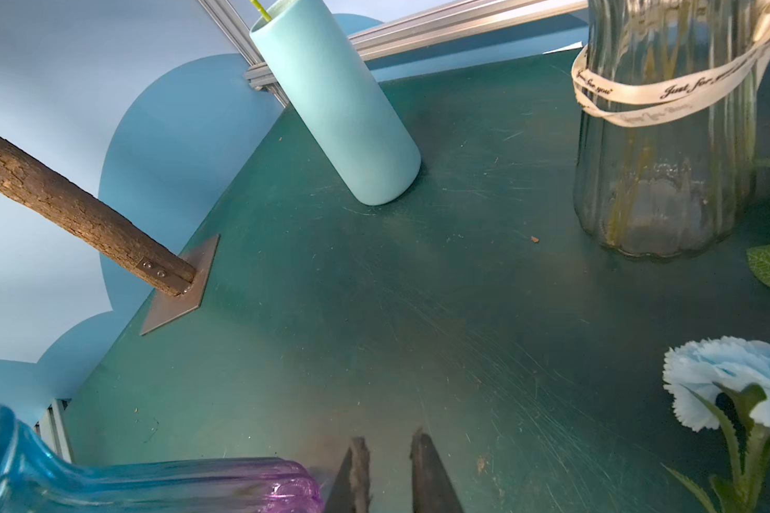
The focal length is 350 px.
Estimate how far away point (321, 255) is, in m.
0.47
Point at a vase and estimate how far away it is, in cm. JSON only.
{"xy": [317, 66], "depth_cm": 32.6}
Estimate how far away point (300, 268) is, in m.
0.48
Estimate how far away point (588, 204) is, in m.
0.26
